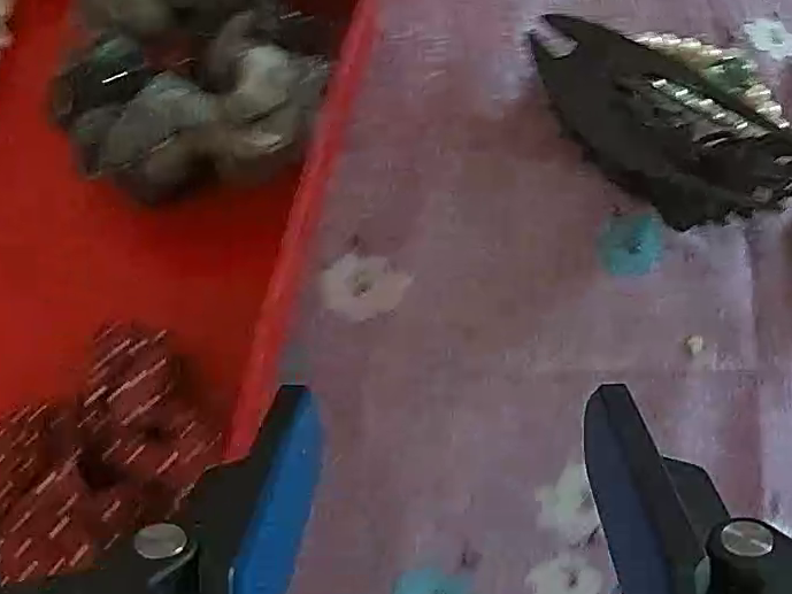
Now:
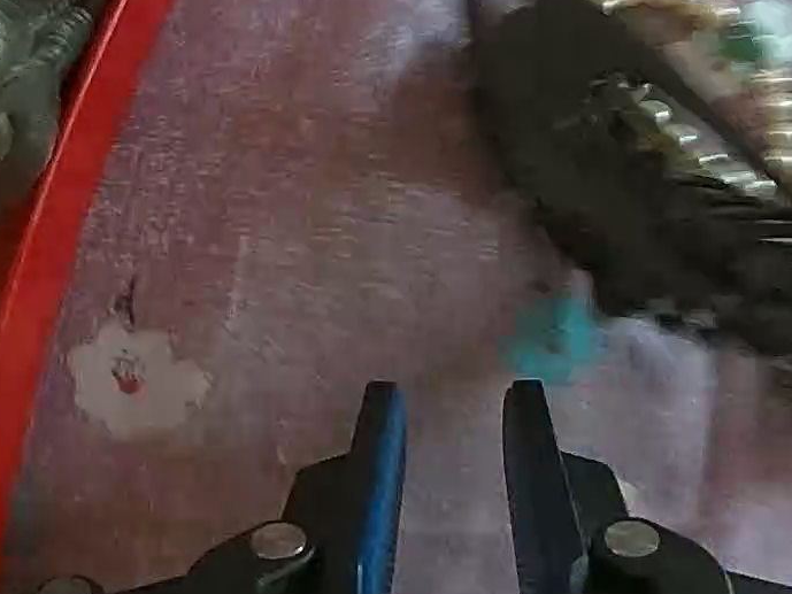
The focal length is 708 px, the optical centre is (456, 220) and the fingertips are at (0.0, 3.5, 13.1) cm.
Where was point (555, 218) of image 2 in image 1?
[622, 174]
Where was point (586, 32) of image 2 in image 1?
[626, 58]
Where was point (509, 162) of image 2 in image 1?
[586, 143]
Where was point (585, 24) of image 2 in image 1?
[626, 53]
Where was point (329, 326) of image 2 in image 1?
[480, 246]
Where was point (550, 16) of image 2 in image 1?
[591, 46]
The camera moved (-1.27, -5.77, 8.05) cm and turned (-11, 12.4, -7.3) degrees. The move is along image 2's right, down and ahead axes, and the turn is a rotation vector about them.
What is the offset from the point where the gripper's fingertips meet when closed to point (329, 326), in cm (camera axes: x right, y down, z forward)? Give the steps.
Same point in image 1: (480, 246)
Lens distortion: small
Corrected for the turn = (480, 246) rotated by (11, -12.4, 7.3) degrees = (330, 101)
Shift in y = 101 - 326 = -225 px
Pixels from centre = 101 - 220 = -119 px
Depth = (focal length * move down - pixels from centre * move ahead) / shift = (708 * (-5.77) - (-119) * 8.05) / (-225) = (-4085.16 - (-957.95)) / (-225) = -3127.21 / (-225) = 13.9 cm
Right of the camera = (x - centre x) * depth / focal length = (329 - 456) * 13.9 / 708 = -2.5 cm
Down from the camera = (y - centre y) * depth / focal length = (326 - 220) * 13.9 / 708 = 2.1 cm
Offset = (right, down, depth) - fingertips = (-2.5, 2.1, 13.9) - (0.0, 3.5, 13.1) = (-2.5, -1.4, 0.8) cm
Between the fingers? maybe
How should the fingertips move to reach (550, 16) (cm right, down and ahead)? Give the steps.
Same point in image 1: (591, 46)
Lens distortion: small
Corrected for the turn = (591, 46) rotated by (11, -12.4, 7.3) degrees = (471, -92)
Shift in y = -92 - 16 = -108 px
Pixels from centre = -92 - 220 = -312 px
Depth = (focal length * move down - pixels from centre * move ahead) / shift = (708 * (-5.77) - (-312) * 8.05) / (-108) = (-4085.16 - (-2511.6)) / (-108) = -1573.56 / (-108) = 14.6 cm
Right of the camera: about 2.0 cm
Down from the camera: about -4.4 cm
Offset = (right, down, depth) - fingertips = (2.0, -4.4, 14.6) - (0.0, 3.5, 13.1) = (2.0, -7.9, 1.5) cm
Between the fingers? no
